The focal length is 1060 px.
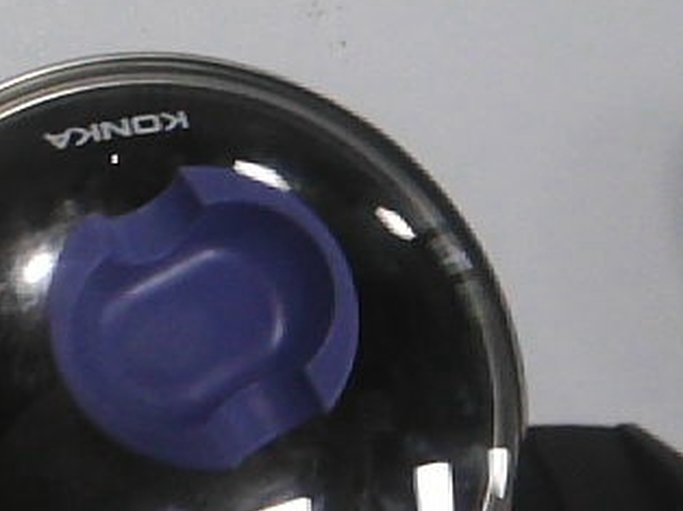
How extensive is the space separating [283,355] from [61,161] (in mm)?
83

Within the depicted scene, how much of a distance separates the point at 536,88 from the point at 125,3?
0.158 metres

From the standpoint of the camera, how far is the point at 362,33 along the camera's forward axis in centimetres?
40.5

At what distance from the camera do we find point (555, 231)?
39.1 cm

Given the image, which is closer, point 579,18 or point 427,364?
point 427,364

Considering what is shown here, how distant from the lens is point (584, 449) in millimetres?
105

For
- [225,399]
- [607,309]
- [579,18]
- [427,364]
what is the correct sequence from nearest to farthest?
[225,399] → [427,364] → [607,309] → [579,18]

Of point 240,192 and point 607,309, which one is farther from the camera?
point 607,309

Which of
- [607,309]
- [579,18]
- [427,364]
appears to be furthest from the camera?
[579,18]

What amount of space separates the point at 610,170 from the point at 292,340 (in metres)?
0.228

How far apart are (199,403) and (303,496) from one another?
4.7cm

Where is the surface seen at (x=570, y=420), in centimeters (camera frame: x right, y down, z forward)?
(7.7, 5.6, 37.5)

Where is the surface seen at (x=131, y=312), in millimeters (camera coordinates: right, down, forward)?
(-41, 11, 206)

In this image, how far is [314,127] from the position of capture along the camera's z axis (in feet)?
0.917

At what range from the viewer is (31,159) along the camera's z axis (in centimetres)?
25.3

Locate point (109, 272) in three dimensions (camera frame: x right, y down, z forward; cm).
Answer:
(-4.6, 0.3, 20.7)

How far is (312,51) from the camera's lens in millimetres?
396

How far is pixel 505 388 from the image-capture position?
0.267m

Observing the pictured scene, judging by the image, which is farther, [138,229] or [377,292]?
[377,292]

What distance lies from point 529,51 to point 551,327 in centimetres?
11.2

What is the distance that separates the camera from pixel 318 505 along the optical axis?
0.240 m

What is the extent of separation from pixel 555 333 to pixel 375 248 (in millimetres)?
126

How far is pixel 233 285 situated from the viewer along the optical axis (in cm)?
21.5
